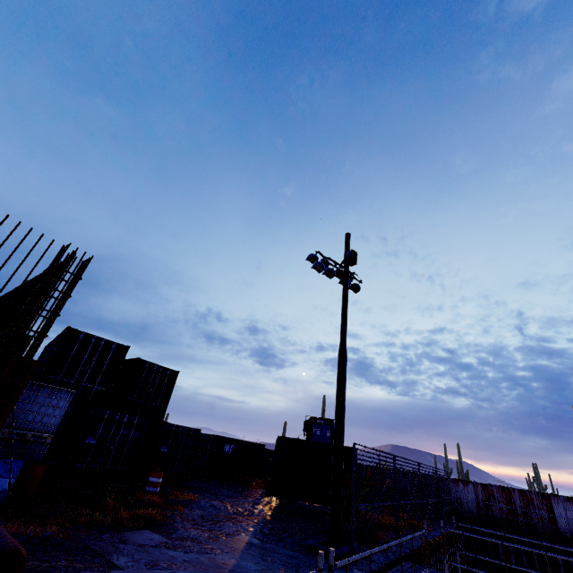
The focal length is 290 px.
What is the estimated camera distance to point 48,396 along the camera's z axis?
840 centimetres

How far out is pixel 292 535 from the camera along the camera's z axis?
8531 millimetres

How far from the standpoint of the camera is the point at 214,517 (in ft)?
31.8

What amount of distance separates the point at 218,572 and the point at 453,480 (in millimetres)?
21653

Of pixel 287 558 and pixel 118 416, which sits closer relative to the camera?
pixel 287 558

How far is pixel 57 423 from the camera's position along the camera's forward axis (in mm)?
8469

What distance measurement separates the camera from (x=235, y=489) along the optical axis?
16.5 metres

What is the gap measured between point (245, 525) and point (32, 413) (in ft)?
23.1

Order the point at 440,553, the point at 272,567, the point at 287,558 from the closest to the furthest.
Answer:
the point at 272,567 → the point at 287,558 → the point at 440,553

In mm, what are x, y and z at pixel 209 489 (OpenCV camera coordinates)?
(-3960, 10490, 14820)

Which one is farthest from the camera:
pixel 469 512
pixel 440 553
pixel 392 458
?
pixel 469 512

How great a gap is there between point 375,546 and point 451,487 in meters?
16.0

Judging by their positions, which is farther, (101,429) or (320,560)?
(101,429)

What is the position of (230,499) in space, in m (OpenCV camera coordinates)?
(-2.61, 9.92, 13.37)

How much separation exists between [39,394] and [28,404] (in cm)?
32

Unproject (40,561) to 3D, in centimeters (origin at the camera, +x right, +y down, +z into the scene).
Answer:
(-402, 450, 468)

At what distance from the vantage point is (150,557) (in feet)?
18.0

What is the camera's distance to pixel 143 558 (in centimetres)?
538

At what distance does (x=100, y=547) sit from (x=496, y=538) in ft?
68.8

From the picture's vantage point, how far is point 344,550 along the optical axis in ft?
25.0

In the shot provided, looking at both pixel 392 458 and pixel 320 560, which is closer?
pixel 320 560

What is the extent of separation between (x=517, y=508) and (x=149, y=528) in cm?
2030

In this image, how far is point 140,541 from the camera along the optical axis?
20.3ft
